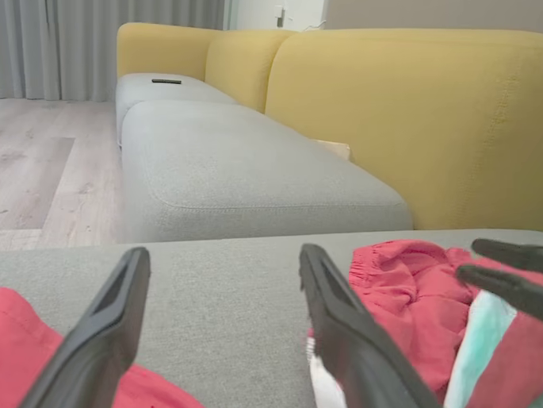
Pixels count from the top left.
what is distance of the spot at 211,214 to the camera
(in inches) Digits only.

27

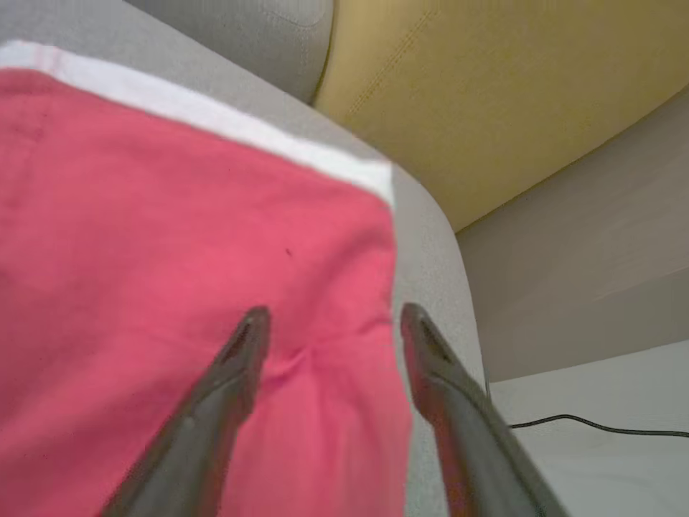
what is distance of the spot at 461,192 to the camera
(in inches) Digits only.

20

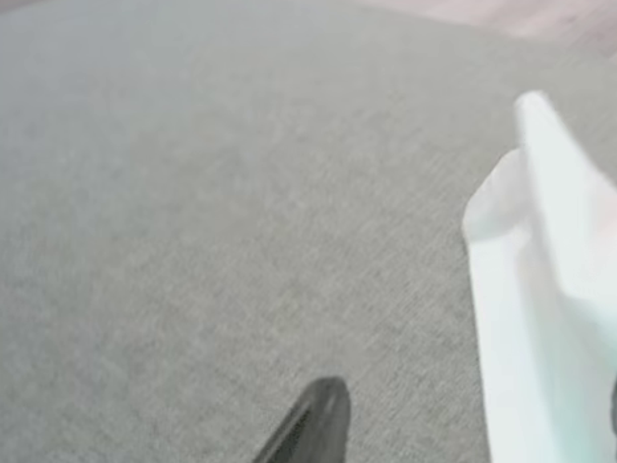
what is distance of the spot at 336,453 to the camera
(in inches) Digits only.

4

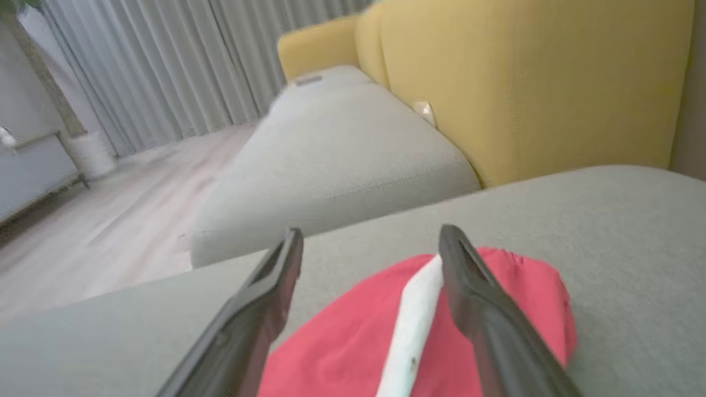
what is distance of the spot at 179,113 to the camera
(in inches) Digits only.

141

